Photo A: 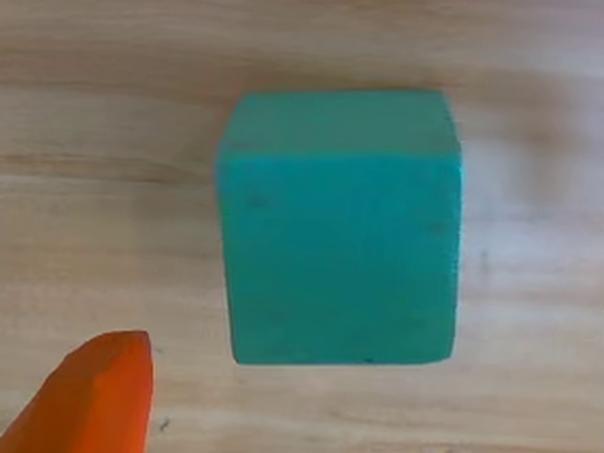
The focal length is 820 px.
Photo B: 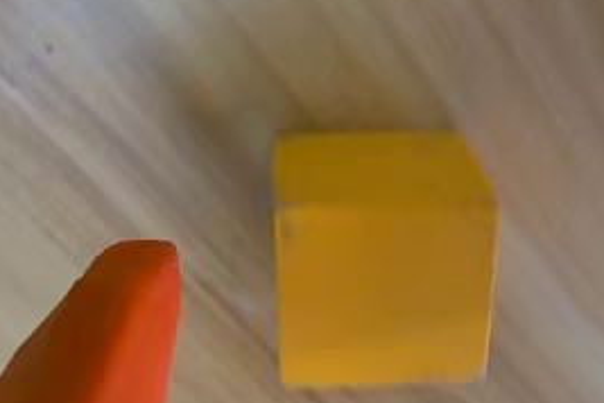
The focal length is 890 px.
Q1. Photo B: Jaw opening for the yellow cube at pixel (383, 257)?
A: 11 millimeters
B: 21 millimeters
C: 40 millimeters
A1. C

